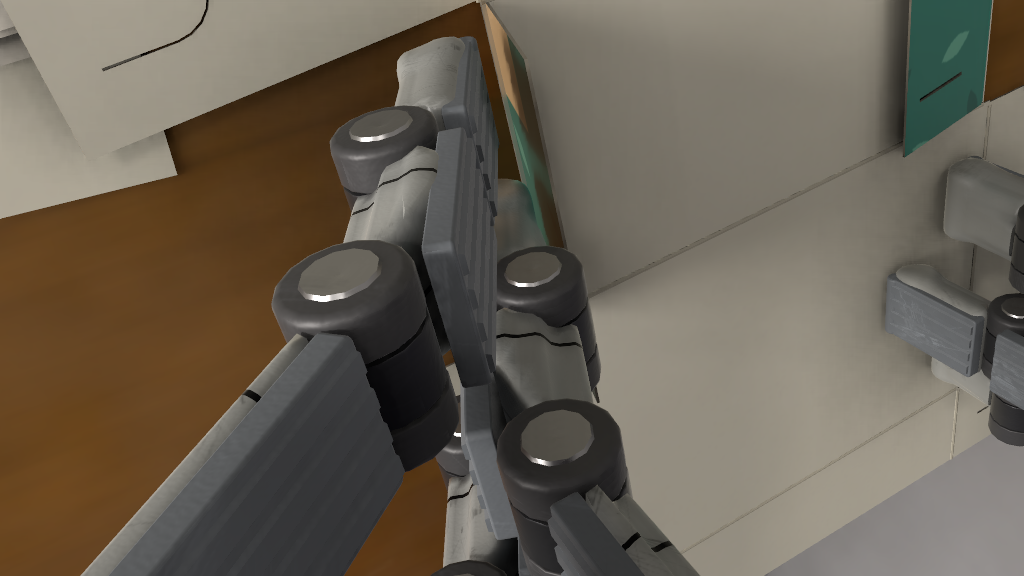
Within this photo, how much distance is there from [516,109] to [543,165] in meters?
0.02

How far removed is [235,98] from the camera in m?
0.15

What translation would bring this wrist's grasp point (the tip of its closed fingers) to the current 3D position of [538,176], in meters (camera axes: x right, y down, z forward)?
(0.008, -0.018, 0.009)

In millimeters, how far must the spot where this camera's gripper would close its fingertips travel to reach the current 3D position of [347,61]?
47

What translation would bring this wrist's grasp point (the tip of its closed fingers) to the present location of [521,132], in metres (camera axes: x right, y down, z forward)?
(0.005, -0.027, 0.015)

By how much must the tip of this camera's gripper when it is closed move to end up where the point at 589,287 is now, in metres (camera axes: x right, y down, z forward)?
(0.021, 0.003, 0.053)

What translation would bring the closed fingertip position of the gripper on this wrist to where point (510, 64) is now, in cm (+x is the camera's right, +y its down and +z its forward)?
(0.3, -3.7, 0.1)

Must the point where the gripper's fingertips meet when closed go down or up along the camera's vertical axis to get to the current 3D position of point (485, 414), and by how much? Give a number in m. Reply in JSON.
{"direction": "down", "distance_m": 0.018}

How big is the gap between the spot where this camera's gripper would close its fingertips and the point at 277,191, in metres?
0.04

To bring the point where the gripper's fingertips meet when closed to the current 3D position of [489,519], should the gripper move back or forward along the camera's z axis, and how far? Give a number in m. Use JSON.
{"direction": "back", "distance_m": 0.038}

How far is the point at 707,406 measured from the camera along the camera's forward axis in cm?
24.6

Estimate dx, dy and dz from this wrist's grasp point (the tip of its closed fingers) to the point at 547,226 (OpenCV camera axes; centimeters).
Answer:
(1.0, -0.9, 1.8)

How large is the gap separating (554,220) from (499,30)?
0.115ft

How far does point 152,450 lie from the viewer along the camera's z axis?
176 millimetres

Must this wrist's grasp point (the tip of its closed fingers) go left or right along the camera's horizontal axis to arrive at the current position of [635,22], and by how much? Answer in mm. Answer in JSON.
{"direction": "right", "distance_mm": 28}

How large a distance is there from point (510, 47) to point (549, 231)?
0.125 feet

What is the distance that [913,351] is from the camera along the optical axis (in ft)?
0.92

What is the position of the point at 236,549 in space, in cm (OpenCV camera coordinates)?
(-2.2, 2.1, 7.0)

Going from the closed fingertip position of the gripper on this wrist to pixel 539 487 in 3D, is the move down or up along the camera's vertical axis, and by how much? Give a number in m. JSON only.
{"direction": "down", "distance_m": 0.025}

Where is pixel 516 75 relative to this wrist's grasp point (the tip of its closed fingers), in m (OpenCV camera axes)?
(0.004, -0.034, -0.003)
